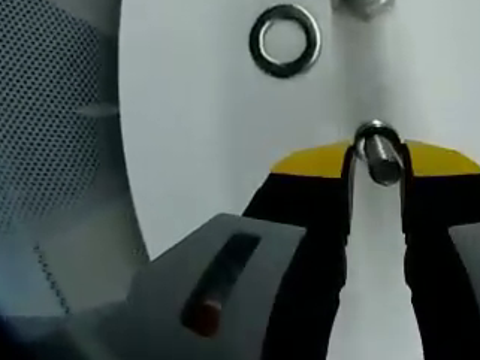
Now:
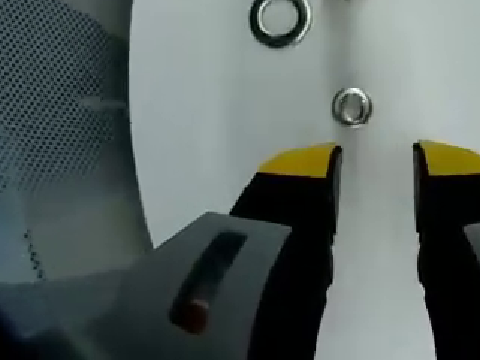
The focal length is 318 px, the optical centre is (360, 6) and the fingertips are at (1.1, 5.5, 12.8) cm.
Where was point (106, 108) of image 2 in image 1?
[105, 116]
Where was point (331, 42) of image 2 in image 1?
[345, 72]
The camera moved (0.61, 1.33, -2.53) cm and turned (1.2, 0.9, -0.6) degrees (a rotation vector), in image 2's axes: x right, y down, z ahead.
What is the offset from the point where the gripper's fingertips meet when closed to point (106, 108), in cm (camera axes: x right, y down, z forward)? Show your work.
In image 1: (105, 116)
Lens distortion: too large to triangulate
Depth by eye ≈ 16.2 cm
Right of the camera ≈ -17.9 cm
Down from the camera ≈ 7.2 cm
Offset = (right, down, depth) − fingertips = (-17.9, 7.2, 16.2) − (1.1, 5.5, 12.8) = (-19.0, 1.7, 3.4) cm
If I closed now, would that point be between the fingertips? no
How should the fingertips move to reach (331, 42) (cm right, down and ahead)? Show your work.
In image 1: (345, 72)
Lens distortion: small
With the camera's turn undone = (345, 72) rotated by (-1.2, -0.9, 0.6) degrees = (339, 79)
Parallax in y = 79 − 42 = 37 px
Pixels from centre = 79 − 6 = 73 px
Depth = (focal length × move down − pixels from centre × move ahead) / parallax = (318 × 1.33 − 73 × (-2.53)) / 37 = (422.94 − (-184.69)) / 37 = 607.63 / 37 = 16.4 cm
Right of the camera = (x − centre x) × depth / focal length = (331 − 360) × 16.4 / 318 = -1.5 cm
Down from the camera = (y − centre y) × depth / focal length = (42 − 6) × 16.4 / 318 = 1.9 cm
Offset = (right, down, depth) − fingertips = (-1.5, 1.9, 16.4) − (1.1, 5.5, 12.8) = (-2.6, -3.6, 3.6) cm
If I closed now, would that point be between the fingertips? no
